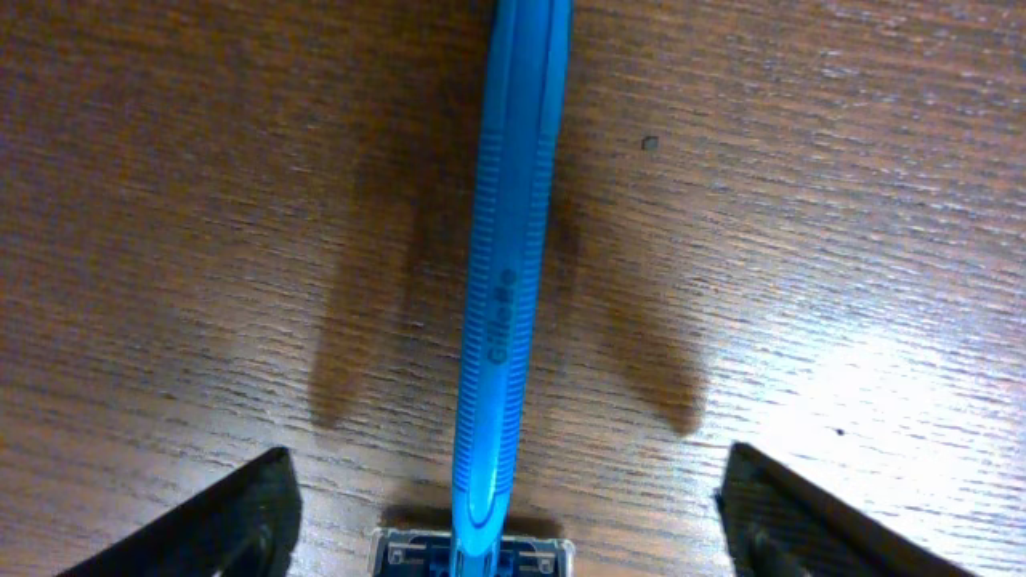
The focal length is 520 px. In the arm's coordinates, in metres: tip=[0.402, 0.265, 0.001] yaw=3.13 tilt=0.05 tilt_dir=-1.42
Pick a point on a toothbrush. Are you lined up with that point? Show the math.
Toothbrush: pixel (529, 53)
Where the gripper would land: (508, 473)
Offset right in the picture ≈ 0.002 m
Offset up in the picture ≈ 0.070 m
Picture right, in the arm's axes = (cos(yaw), sin(yaw)) = (cos(3.13), sin(3.13)) = (-1.000, 0.012)
Picture up, in the arm's axes = (-sin(yaw), cos(yaw)) = (-0.012, -1.000)
Move = offset right × picture right + offset up × picture up = 0.002 × (-1.000, 0.012) + 0.070 × (-0.012, -1.000) = (-0.003, -0.070) m
Target = tip + move = (0.402, 0.265) + (-0.003, -0.070) = (0.399, 0.195) m
Distance to move = √((-0.003)² + (-0.070)²) = 0.070 m
Lined up (within 0.02 m)? 0.070 ≥ 0.02, so no
